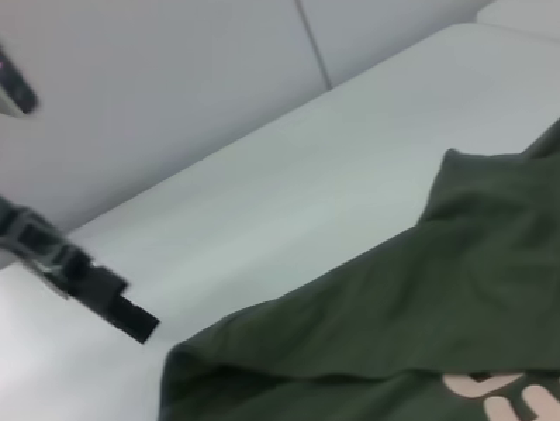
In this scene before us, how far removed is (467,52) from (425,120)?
0.137 metres

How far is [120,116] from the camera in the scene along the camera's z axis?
0.877 metres

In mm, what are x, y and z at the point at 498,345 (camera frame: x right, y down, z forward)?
(117, 73, 456)

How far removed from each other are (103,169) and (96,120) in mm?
52

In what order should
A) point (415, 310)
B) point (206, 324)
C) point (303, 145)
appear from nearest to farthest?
point (415, 310) → point (206, 324) → point (303, 145)

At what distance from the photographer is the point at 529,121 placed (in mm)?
690

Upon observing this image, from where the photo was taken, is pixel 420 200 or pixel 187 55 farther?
pixel 187 55

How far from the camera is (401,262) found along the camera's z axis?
0.536 m

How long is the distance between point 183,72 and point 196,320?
1.114 ft

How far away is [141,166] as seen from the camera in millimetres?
901

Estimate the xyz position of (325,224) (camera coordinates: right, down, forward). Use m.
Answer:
(0.037, 0.011, 0.679)

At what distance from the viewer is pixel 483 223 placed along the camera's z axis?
538 mm

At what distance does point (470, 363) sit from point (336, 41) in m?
0.549

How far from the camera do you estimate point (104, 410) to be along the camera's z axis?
1.897 ft

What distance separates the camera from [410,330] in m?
0.495

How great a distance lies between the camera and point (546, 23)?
33.25 inches

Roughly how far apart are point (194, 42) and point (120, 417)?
17.37 inches

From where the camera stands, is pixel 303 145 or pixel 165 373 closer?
pixel 165 373

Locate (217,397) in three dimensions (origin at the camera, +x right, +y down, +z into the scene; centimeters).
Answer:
(-3.8, 11.5, 51.7)

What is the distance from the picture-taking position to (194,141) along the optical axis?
91.3cm

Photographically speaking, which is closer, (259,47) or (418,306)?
(418,306)

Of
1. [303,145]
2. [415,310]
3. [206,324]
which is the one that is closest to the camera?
[415,310]

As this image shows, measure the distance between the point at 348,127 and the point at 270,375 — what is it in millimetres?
371
